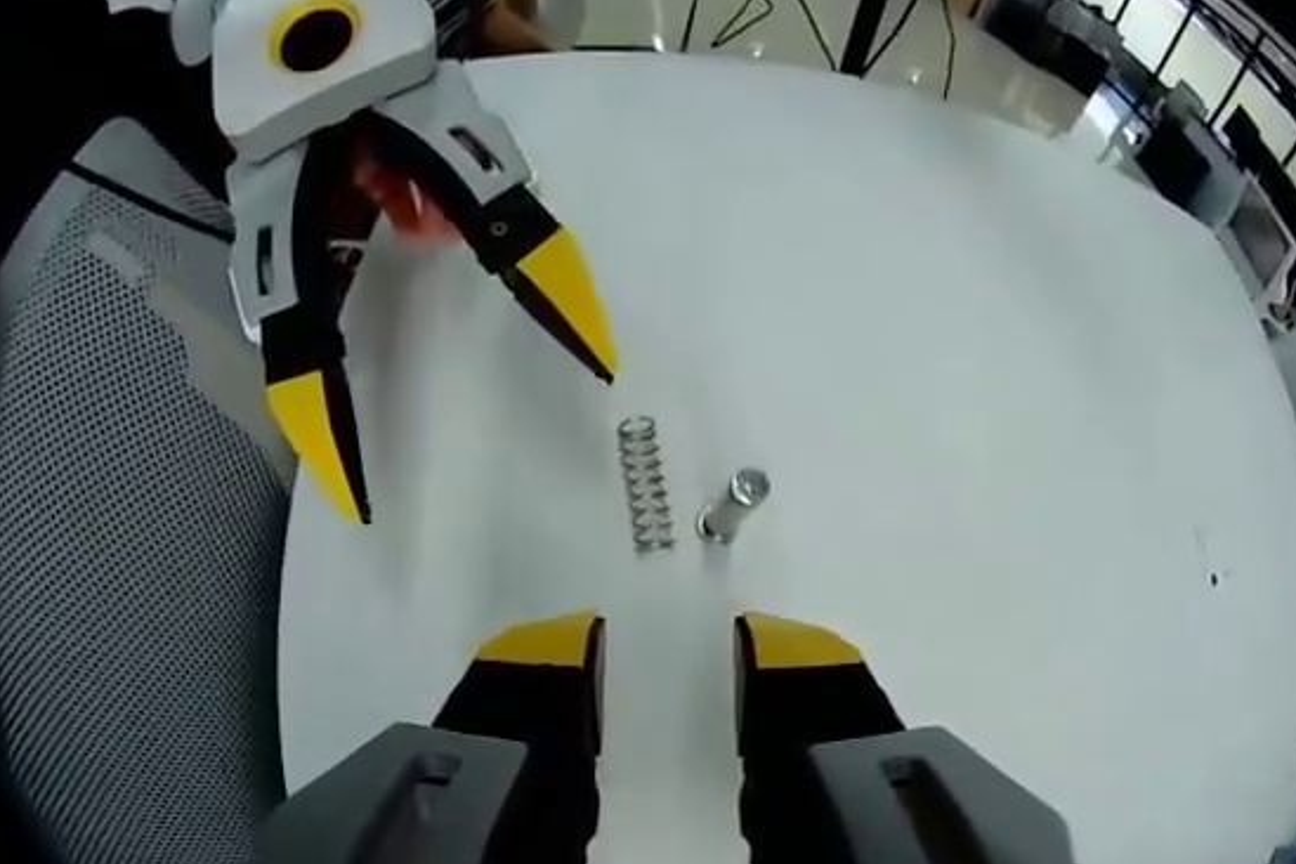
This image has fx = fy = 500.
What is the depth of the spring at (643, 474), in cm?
20.5
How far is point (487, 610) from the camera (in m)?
0.172
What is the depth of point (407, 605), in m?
0.169
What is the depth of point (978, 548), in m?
0.189
